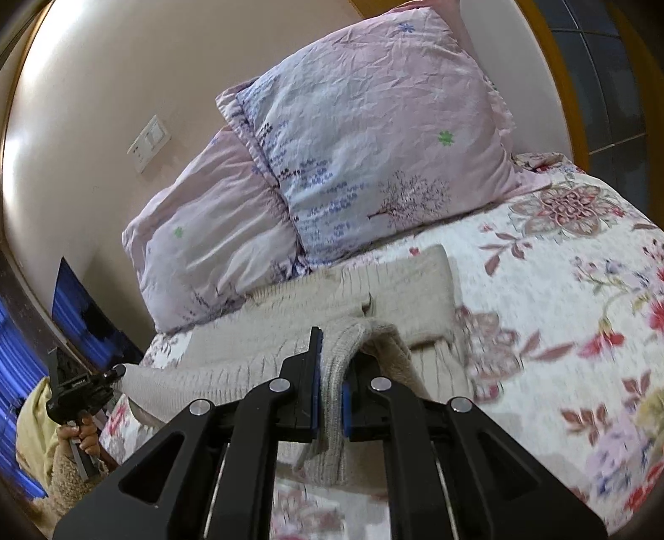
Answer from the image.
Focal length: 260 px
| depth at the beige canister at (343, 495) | not in this picture |
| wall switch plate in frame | yes |
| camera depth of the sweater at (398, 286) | 310 mm |
